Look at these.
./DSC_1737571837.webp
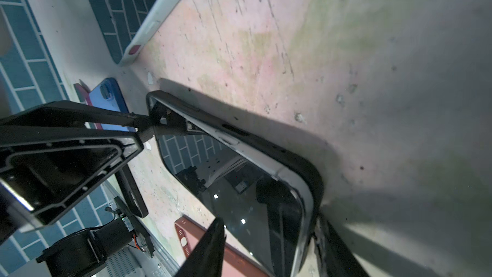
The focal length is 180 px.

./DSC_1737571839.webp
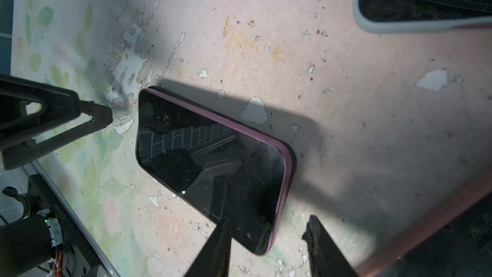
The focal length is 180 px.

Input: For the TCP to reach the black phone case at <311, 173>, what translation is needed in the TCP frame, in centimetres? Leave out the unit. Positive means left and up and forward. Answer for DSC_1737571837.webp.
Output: [-2.1, 3.1, 0.1]
